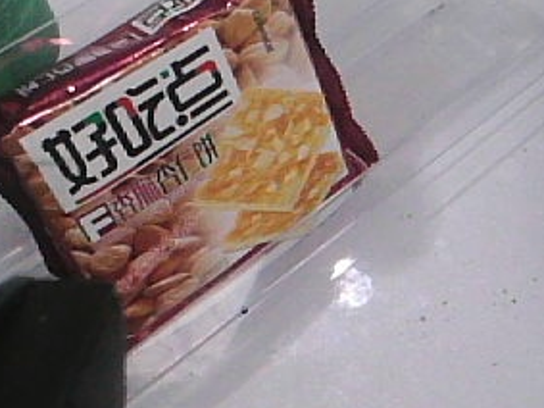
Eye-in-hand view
Could you tell me whether the dark red-brown snack wrapper at pixel (191, 141) would fit into a gap 10 cm wide?
A) No
B) Yes
Answer: A
